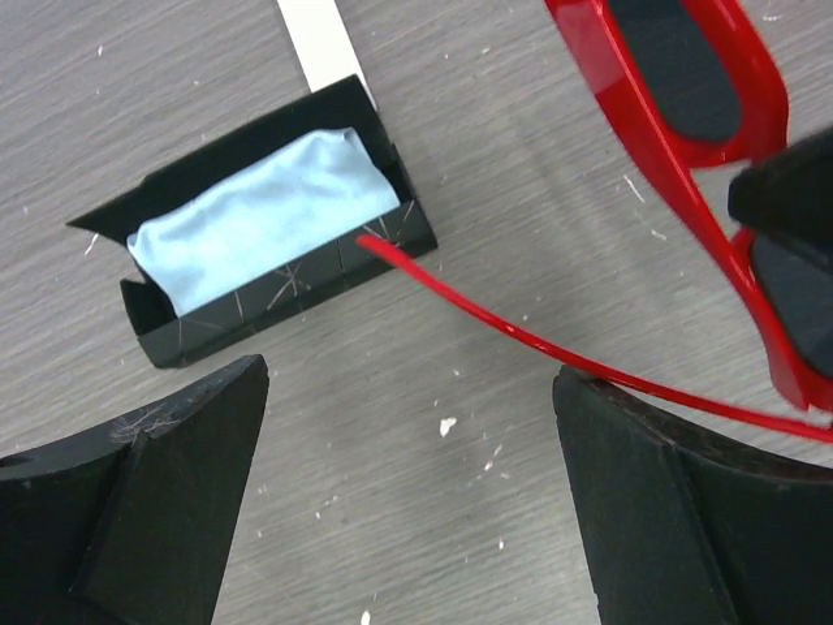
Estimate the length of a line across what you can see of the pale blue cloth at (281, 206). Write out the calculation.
Real span ≈ 13.4 cm
Opposite edges: (150, 274), (370, 161)
Span in the image = √((370 - 150)² + (274 - 161)²) = 247 px
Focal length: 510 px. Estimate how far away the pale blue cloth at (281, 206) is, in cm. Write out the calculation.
Depth = focal length · real span / span in the image = 510 · 13.4 / 247 = 27.7 cm
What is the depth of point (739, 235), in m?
0.123
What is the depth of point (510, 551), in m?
0.247
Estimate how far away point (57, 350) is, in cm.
30.4
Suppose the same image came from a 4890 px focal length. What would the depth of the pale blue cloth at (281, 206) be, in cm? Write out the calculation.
Depth = focal length · real span / span in the image = 4890 · 13.4 / 247 = 265.3 cm
